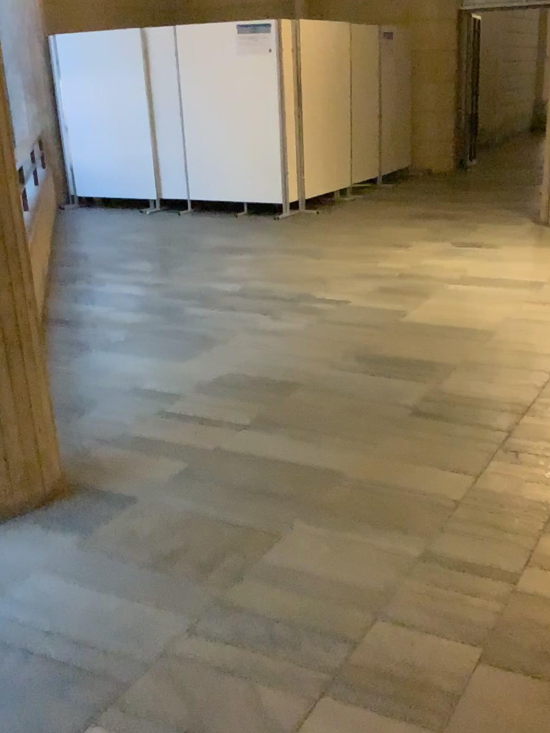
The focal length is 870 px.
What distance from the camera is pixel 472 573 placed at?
2.56m

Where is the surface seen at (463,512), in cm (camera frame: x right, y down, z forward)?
(65, 50, 293)

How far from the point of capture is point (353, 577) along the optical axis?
8.46 feet

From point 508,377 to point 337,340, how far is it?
3.34 ft

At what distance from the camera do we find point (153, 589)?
256 centimetres

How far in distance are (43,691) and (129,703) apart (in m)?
0.23

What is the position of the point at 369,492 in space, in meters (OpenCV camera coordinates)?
(0.34, 0.45, 3.11)

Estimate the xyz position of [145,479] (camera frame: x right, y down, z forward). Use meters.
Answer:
(-0.49, 0.43, 3.27)

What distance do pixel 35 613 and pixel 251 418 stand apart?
1.54 metres

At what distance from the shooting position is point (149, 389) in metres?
4.18

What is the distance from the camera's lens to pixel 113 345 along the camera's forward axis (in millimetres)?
4839

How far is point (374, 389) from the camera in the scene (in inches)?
161

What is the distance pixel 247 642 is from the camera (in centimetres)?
230

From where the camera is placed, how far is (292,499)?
10.1 ft

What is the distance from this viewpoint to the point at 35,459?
10.1 feet
